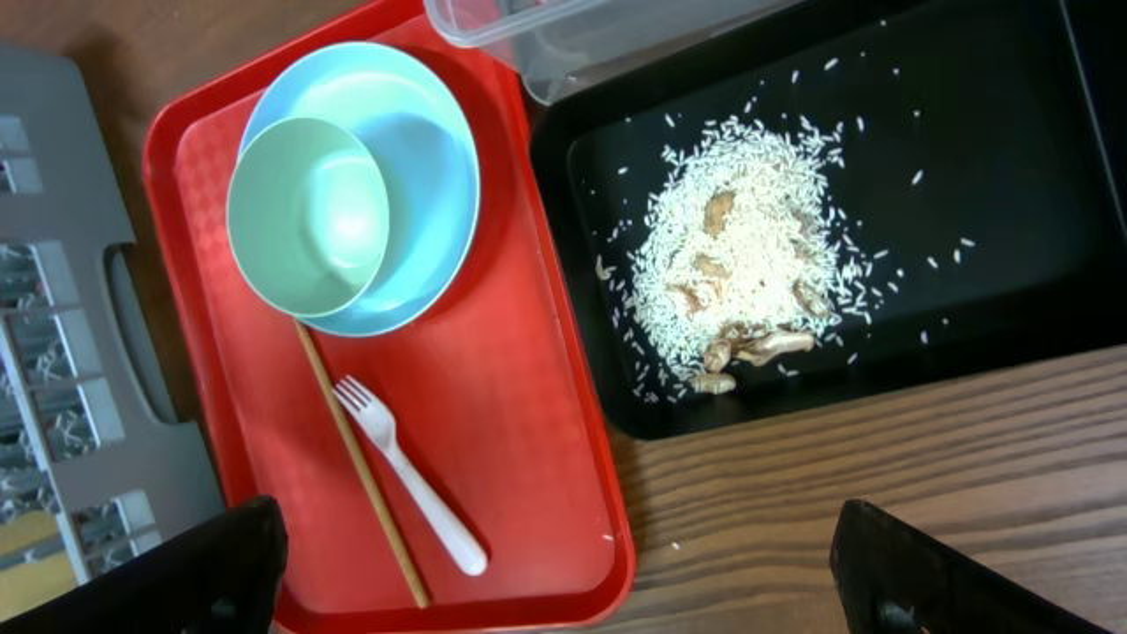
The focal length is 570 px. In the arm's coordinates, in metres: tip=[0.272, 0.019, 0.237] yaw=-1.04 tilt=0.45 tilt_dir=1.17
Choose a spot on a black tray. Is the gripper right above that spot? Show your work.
Black tray: at (1011, 150)
Spot straight below the gripper: (677, 347)
Gap right in the picture ≈ 0.158 m
Gap up in the picture ≈ 0.102 m
Picture right, in the arm's axes = (cos(yaw), sin(yaw)) = (cos(-1.04), sin(-1.04)) = (0.506, -0.862)
Picture up, in the arm's axes = (-sin(yaw), cos(yaw)) = (0.862, 0.506)
Move = gap right × picture right + gap up × picture up = 0.158 × (0.506, -0.862) + 0.102 × (0.862, 0.506) = (0.168, -0.085) m
New position = tip + move = (0.272, 0.019) + (0.168, -0.085) = (0.440, -0.066) m
Length of the move = √(0.168² + (-0.085)²) = 0.188 m
Lined up (within 0.02 m)? 0.188 ≥ 0.02, so no
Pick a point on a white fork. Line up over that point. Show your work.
White fork: at (358, 398)
Spot straight below the gripper: (677, 347)
Gap right in the picture ≈ -0.215 m
Gap up in the picture ≈ -0.045 m
Picture right, in the arm's axes = (cos(yaw), sin(yaw)) = (cos(-1.04), sin(-1.04)) = (0.506, -0.862)
Picture up, in the arm's axes = (-sin(yaw), cos(yaw)) = (0.862, 0.506)
Move = gap right × picture right + gap up × picture up = -0.215 × (0.506, -0.862) + (-0.045) × (0.862, 0.506) = (-0.148, 0.163) m
New position = tip + move = (0.272, 0.019) + (-0.148, 0.163) = (0.124, 0.182) m
Length of the move = √((-0.148)² + 0.163²) = 0.220 m
Lined up before moving (within 0.02 m)? 0.220 ≥ 0.02, so no
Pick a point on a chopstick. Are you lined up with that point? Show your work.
Chopstick: at (303, 331)
Spot straight below the gripper: (677, 347)
Gap right in the picture ≈ -0.259 m
Gap up in the picture ≈ 0.000 m
Picture right, in the arm's axes = (cos(yaw), sin(yaw)) = (cos(-1.04), sin(-1.04)) = (0.506, -0.862)
Picture up, in the arm's axes = (-sin(yaw), cos(yaw)) = (0.862, 0.506)
Move = gap right × picture right + gap up × picture up = -0.259 × (0.506, -0.862) + 0.000 × (0.862, 0.506) = (-0.131, 0.223) m
New position = tip + move = (0.272, 0.019) + (-0.131, 0.223) = (0.141, 0.242) m
Length of the move = √((-0.131)² + 0.223²) = 0.259 m
Lined up (within 0.02 m)? 0.259 ≥ 0.02, so no
